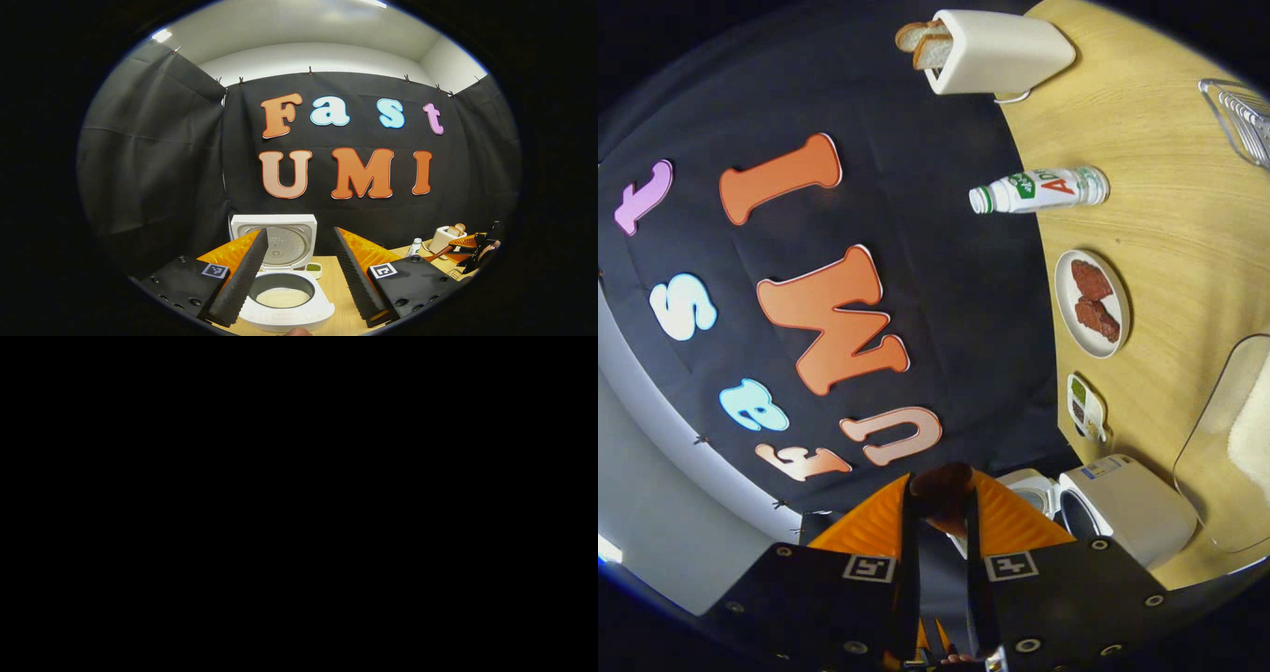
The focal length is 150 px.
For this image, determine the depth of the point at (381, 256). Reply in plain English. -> Maybe 80 millimetres.
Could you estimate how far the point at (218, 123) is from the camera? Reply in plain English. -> It's 855 millimetres away.
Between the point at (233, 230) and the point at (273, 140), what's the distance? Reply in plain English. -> About 637 millimetres, straight-line.
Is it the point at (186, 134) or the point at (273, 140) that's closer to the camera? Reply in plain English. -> It looks like the point at (186, 134) is nearer.
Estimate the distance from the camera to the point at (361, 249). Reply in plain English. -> Approximately 98 millimetres.
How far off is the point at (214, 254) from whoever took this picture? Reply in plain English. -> About 85 millimetres from the camera.
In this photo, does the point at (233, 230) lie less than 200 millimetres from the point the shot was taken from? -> no
